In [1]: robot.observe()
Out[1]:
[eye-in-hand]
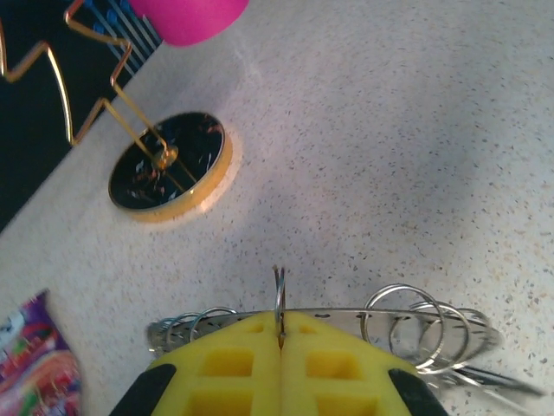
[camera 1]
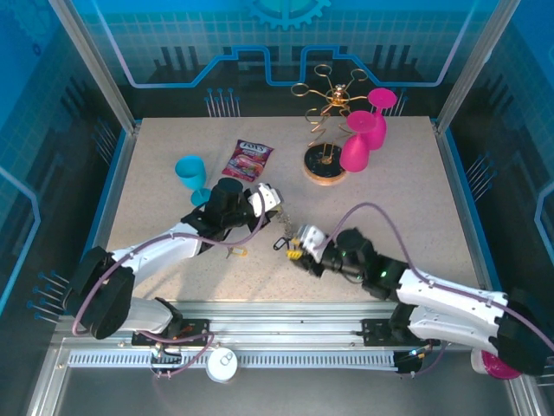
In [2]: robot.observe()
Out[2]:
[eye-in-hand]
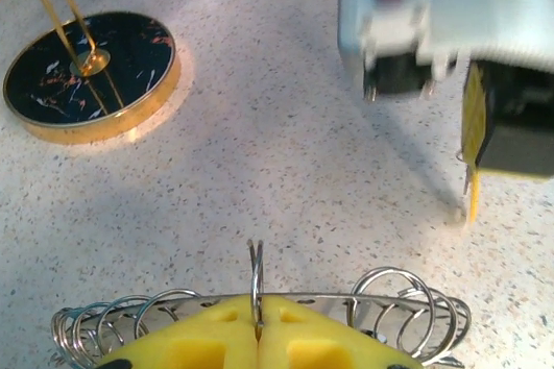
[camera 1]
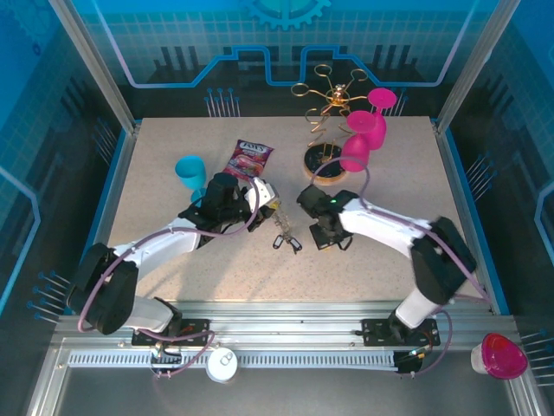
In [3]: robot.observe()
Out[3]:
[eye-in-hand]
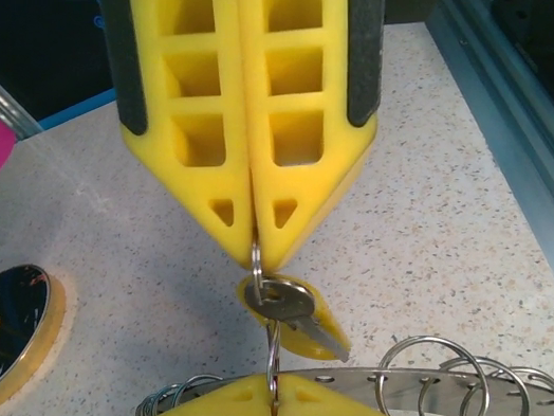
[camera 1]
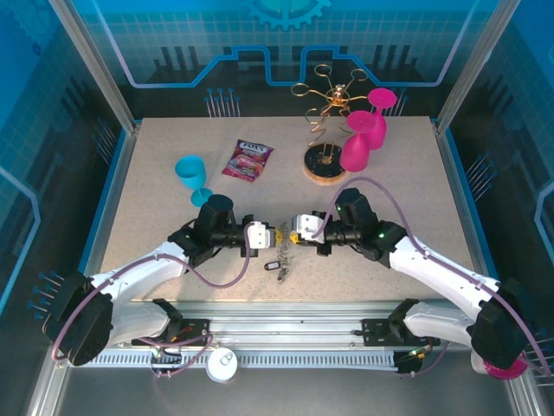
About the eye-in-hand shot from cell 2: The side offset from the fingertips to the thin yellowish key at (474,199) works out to 134 mm right.
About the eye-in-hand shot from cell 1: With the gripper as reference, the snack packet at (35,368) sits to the left.
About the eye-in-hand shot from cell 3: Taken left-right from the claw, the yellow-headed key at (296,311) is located 5 mm right.
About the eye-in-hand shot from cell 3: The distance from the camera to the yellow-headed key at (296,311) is 96 mm.
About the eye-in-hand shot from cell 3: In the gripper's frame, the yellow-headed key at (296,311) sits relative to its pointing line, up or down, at 16 mm up.
